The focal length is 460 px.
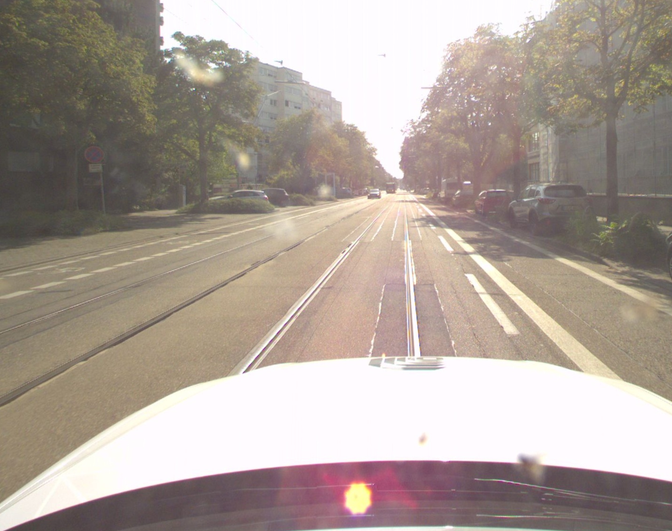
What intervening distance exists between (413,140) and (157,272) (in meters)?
56.9

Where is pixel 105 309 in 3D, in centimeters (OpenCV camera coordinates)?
(-285, 48, 646)

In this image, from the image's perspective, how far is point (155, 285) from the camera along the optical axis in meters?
7.88

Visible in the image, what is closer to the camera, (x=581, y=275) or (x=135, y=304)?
(x=135, y=304)

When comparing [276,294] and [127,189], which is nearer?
[276,294]

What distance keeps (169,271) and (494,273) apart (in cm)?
596

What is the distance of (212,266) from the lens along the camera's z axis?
9.42 meters

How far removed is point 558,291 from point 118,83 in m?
16.1

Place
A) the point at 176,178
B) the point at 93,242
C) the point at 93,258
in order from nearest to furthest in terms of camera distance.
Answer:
the point at 93,258
the point at 93,242
the point at 176,178

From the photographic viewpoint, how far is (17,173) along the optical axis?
31309 mm

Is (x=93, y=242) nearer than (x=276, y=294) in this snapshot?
No

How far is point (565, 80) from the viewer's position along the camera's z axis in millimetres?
11421

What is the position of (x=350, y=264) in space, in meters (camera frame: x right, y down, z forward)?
(0.35, -0.04, 9.17)

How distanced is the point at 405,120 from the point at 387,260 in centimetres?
5346

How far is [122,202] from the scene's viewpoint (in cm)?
2950

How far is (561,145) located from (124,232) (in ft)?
130

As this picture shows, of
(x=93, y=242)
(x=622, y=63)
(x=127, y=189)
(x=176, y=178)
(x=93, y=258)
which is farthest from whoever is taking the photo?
(x=176, y=178)

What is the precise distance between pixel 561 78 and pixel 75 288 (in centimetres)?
1218

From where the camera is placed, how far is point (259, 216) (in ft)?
88.7

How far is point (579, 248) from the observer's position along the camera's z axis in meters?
10.1

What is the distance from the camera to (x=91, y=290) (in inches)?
309

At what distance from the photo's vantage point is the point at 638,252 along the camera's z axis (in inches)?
344

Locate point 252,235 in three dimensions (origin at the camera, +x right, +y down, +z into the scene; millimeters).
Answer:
(-2601, -1027, 15471)
